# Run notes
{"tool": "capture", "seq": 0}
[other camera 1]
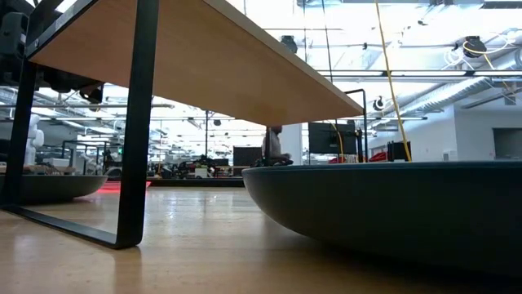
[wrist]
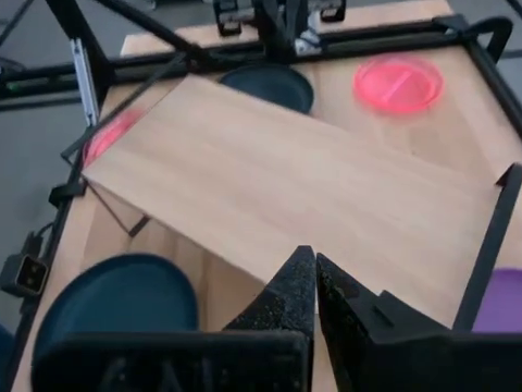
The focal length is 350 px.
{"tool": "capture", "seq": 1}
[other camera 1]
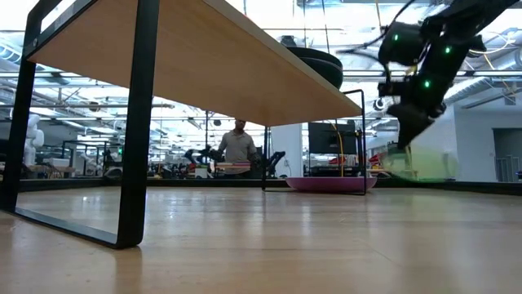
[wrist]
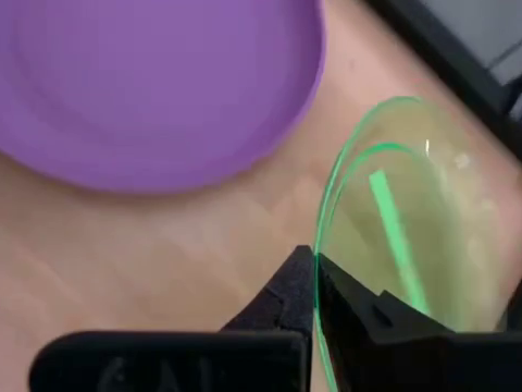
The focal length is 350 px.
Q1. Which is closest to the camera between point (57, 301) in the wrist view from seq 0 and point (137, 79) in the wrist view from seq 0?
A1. point (57, 301) in the wrist view from seq 0

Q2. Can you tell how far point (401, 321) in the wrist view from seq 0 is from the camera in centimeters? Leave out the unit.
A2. 6.1

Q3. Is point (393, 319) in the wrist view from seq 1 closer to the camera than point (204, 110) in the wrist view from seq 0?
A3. yes

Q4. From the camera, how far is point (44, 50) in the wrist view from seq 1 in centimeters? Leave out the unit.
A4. 17.1

